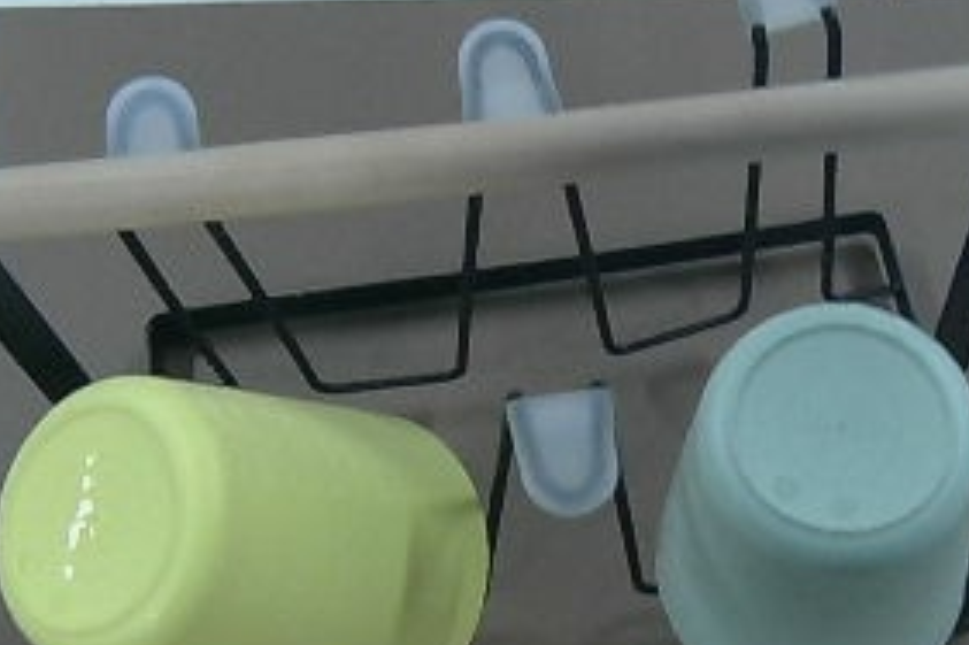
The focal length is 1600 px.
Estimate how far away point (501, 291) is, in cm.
50.0
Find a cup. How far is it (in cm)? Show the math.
Position in the image: (263, 560)
Edge pixels: (1, 494), (481, 605)
Span in pixels = √((481 - 1)² + (605 - 494)²) = 493 px
Actual span ≈ 10.3 cm
Distance = focal length × actual span / span in pixels = 1600 × 10.3 / 493 = 33.4 cm
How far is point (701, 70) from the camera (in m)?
0.530
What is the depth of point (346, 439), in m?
0.337
